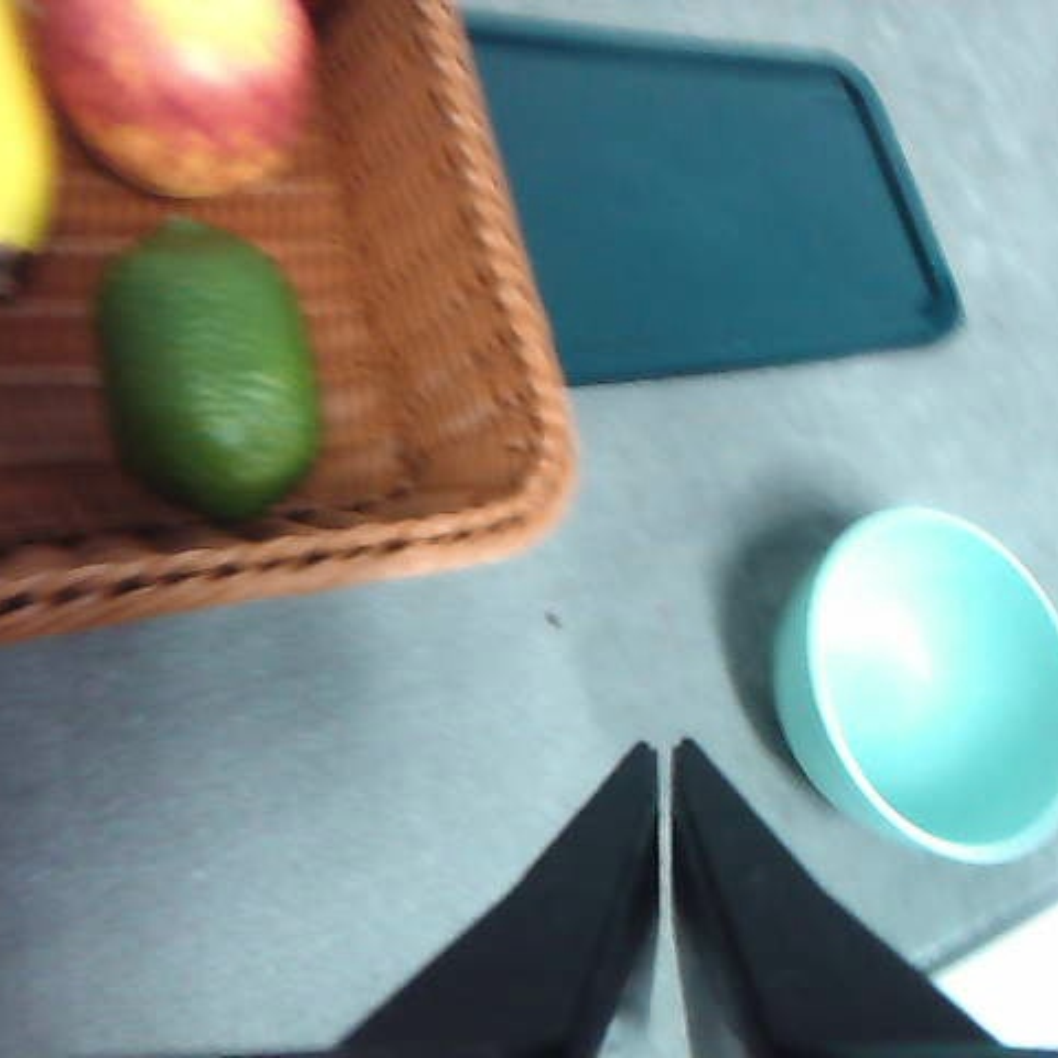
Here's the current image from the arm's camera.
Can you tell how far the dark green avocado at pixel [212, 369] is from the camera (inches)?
about 9.9 in
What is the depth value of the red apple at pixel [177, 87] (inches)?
about 10.6 in
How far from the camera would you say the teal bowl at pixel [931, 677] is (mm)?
about 411 mm
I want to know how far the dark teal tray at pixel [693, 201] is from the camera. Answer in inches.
about 17.3 in
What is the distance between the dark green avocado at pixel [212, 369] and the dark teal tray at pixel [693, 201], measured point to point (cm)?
about 24.9 cm
